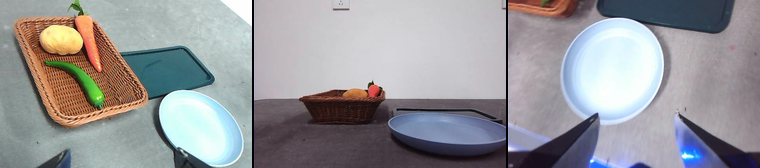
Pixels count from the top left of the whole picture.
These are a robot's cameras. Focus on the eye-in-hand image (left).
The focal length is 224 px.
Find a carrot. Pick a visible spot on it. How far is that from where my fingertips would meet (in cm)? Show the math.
Where the fingertips would meet: at (125, 164), depth ≈ 12.3 cm
Carrot: at (89, 36), depth ≈ 51.3 cm
Ahead = object depth − fingertip depth = 51.3 − 12.3 = 39.0 cm
Right of the fingertips ≈ -8.0 cm
Down from the fingertips ≈ -19.9 cm
Distance = √(ahead² + right² + down²) = √(39.0² + (-8.0)² + (-19.9)²) = 44.5 cm
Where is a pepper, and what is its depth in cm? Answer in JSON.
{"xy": [91, 88], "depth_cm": 44.0}
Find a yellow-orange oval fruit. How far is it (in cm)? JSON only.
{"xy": [61, 40], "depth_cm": 47.8}
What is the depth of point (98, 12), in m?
0.71
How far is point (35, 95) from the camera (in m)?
0.45
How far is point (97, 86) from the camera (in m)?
0.45
